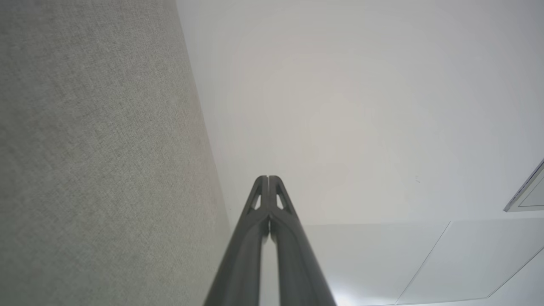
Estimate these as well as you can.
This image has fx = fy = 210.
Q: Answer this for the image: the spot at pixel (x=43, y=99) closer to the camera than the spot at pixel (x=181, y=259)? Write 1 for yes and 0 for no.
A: 1
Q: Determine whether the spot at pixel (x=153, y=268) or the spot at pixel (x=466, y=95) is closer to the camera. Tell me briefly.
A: The nearer one is the spot at pixel (x=153, y=268).
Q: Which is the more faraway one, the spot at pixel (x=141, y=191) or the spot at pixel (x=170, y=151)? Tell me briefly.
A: The spot at pixel (x=170, y=151) lies farther out.
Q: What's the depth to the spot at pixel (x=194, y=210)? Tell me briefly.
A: It's roughly 32.6cm from the lens.
